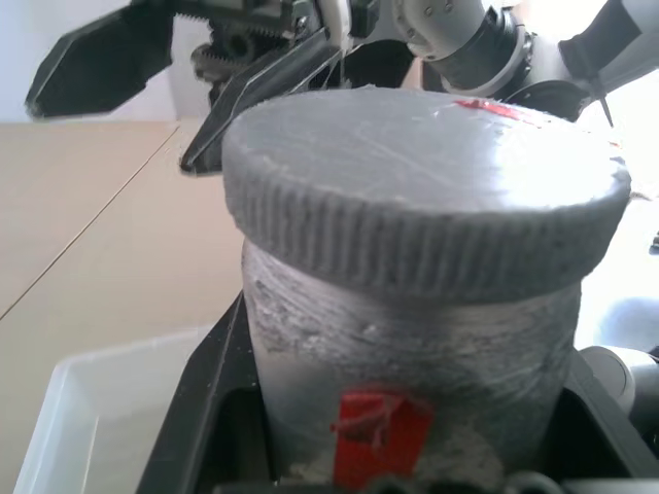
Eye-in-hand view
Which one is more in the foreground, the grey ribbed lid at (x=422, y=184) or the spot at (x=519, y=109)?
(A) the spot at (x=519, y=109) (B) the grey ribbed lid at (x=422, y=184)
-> (B) the grey ribbed lid at (x=422, y=184)
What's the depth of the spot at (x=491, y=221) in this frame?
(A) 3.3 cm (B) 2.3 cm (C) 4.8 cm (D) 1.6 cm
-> (C) 4.8 cm
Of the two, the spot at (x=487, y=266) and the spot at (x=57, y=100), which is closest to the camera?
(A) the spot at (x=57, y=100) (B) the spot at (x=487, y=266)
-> (B) the spot at (x=487, y=266)
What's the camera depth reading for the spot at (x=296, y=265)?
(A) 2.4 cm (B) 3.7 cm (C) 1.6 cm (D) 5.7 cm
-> (D) 5.7 cm
